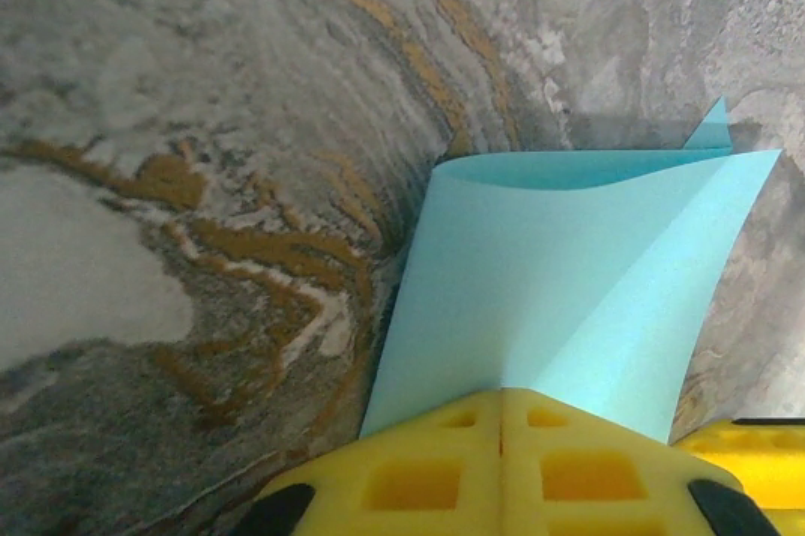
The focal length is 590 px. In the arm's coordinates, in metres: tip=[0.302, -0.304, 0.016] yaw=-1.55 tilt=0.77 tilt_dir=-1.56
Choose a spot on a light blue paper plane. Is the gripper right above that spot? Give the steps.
Light blue paper plane: pixel (562, 274)
Where the gripper would land: (489, 416)
Gap right in the image ~ 0.013 m
Gap up in the image ~ 0.022 m
Image right, in the arm's axes = (cos(yaw), sin(yaw)) = (cos(-1.55), sin(-1.55)) = (0.021, -1.000)
Image up, in the arm's axes = (-sin(yaw), cos(yaw)) = (1.000, 0.021)
Move = gap right * image right + gap up * image up = 0.013 * (0.021, -1.000) + 0.022 * (1.000, 0.021) = (0.022, -0.013) m
Target = tip + move = (0.302, -0.304) + (0.022, -0.013) = (0.324, -0.317) m
Length of the move = sqrt(0.022**2 + (-0.013)**2) = 0.026 m
Lined up (within 0.02 m)? 0.026 >= 0.02, so no
